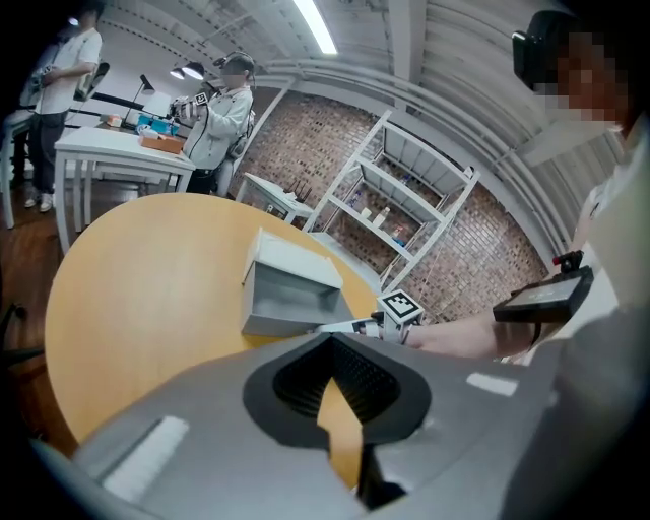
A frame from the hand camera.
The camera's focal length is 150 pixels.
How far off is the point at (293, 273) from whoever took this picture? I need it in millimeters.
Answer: 325 millimeters
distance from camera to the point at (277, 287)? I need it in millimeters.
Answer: 331 millimeters
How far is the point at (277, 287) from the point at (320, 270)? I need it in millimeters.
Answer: 123 millimeters
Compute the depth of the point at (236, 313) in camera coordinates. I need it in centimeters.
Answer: 21.5 centimeters
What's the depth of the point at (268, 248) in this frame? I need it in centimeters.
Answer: 31.5 centimeters
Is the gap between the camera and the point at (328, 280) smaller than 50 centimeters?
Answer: yep
